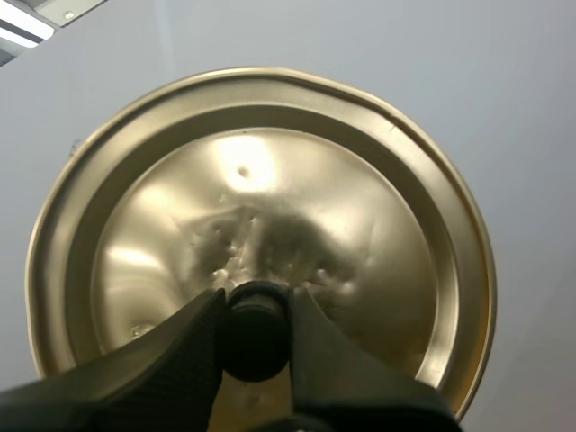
Q: Where along the depth axis is the point at (x=4, y=157), counting from the camera?
A: Roughly 29.2cm
Q: At what distance from the camera does the point at (x=510, y=30) appear?
A: Roughly 30.8cm
Q: Estimate the distance from the camera to the point at (x=2, y=214).
A: Roughly 29.3cm
Q: How far is the point at (x=2, y=214) from the point at (x=510, y=30)?
A: Roughly 46.8cm
Q: I'm checking: the point at (x=11, y=104) further than 20cm from the camera?
A: Yes
Q: How much distance separates the camera from the point at (x=455, y=50)?
A: Roughly 30.7cm
Q: What's the depth of the point at (x=62, y=70) in this frame?
A: Roughly 28.8cm
